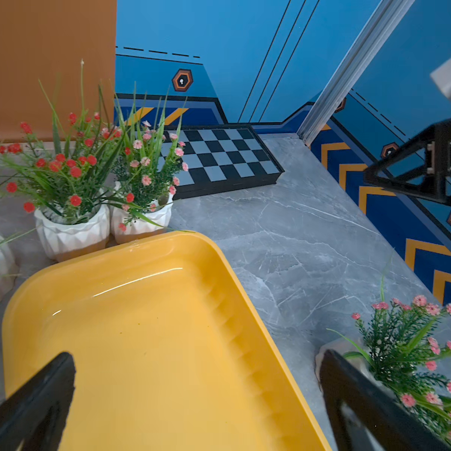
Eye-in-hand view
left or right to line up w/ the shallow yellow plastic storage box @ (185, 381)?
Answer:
left
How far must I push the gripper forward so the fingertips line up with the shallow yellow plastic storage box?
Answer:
129 mm
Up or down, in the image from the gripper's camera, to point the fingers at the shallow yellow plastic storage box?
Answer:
down
